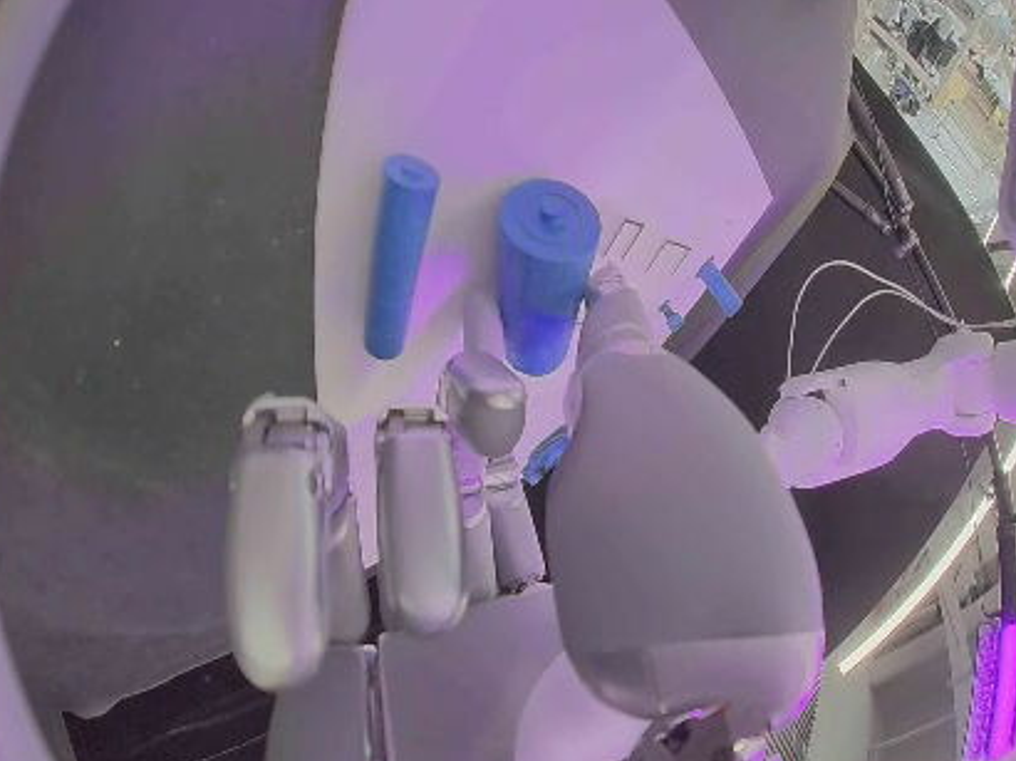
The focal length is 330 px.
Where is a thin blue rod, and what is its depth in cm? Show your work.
Pixel: (400, 254)
Opposite edges: (387, 357), (413, 158)
Size in pixels = sqrt((413 - 387)^2 + (357 - 158)^2) = 201 px
Physical size: about 4.9 cm
Depth = focal length * physical size / size in pixels = 330 * 4.9 / 201 = 8.0 cm
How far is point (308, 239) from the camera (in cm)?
7.4
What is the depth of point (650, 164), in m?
0.138
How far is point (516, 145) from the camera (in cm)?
9.3
